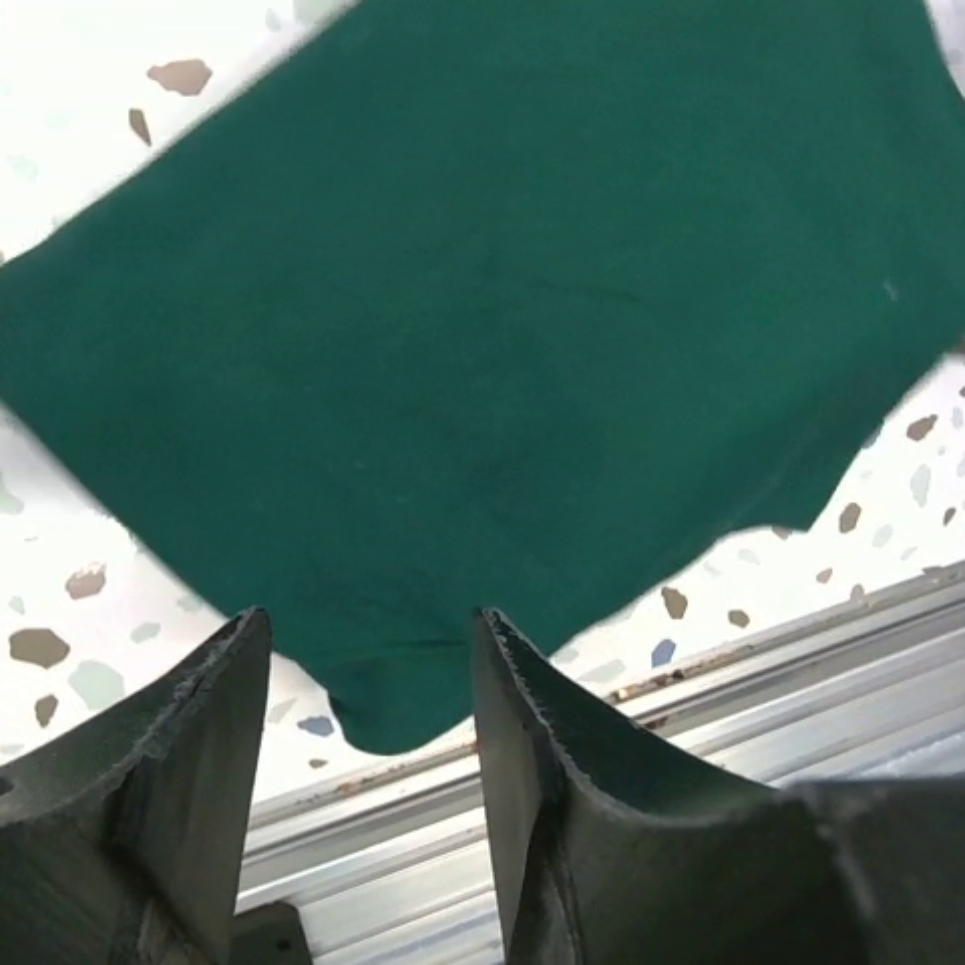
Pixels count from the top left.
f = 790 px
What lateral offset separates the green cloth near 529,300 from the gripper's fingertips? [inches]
right 2.1
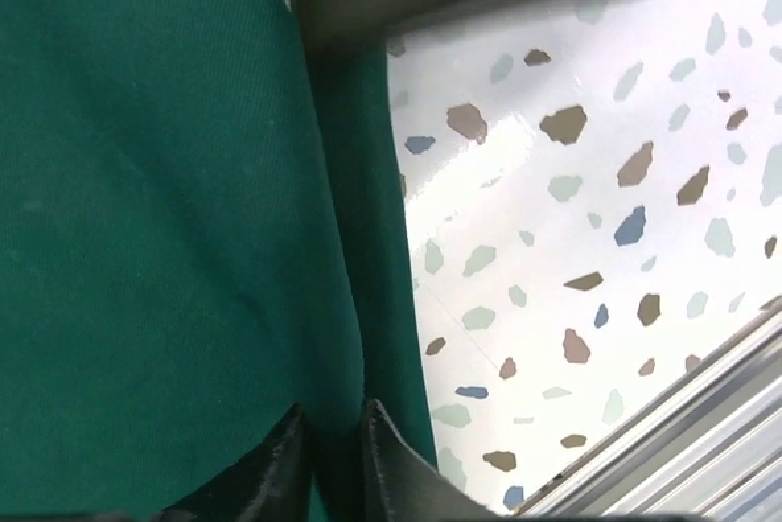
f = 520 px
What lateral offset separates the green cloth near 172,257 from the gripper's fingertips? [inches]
left 2.3
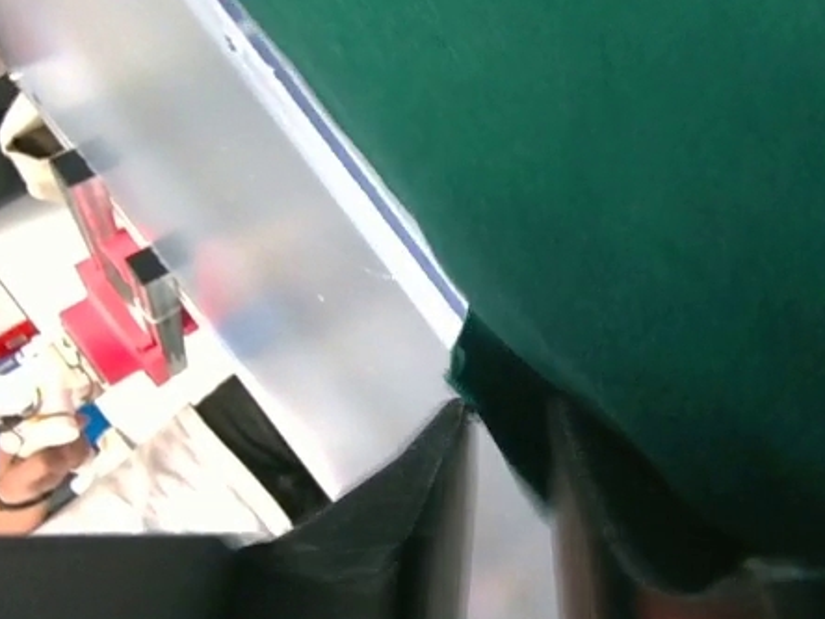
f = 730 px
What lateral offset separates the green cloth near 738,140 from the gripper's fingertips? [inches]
right 1.3
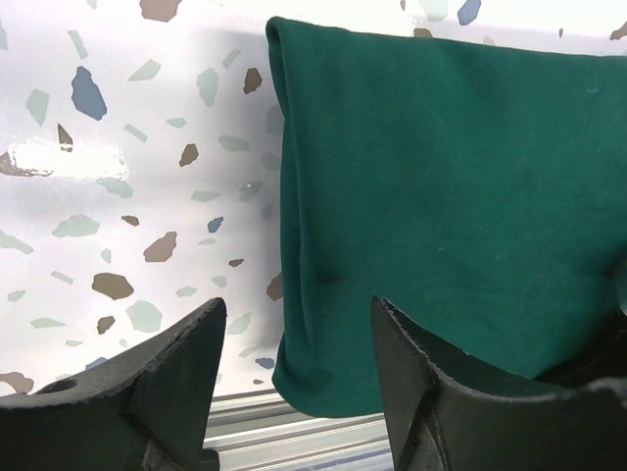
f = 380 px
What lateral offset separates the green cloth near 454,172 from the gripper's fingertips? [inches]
right 2.7
